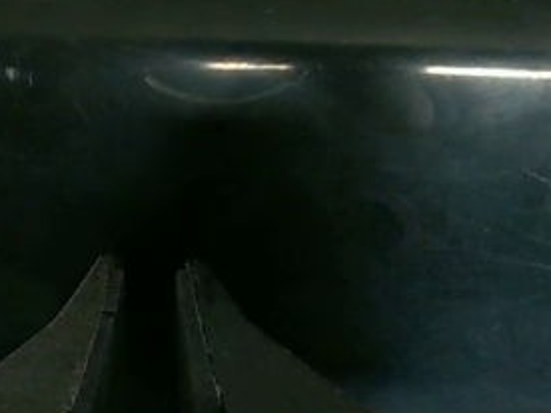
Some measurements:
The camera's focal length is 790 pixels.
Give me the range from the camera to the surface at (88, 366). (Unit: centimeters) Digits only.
9.2
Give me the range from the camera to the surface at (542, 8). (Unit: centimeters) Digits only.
14.0
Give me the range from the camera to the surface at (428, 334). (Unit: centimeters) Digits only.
14.9
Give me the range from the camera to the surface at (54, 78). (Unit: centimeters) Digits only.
14.2
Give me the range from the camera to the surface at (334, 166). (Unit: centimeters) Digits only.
14.3
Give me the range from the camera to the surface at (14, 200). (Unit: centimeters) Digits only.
14.8
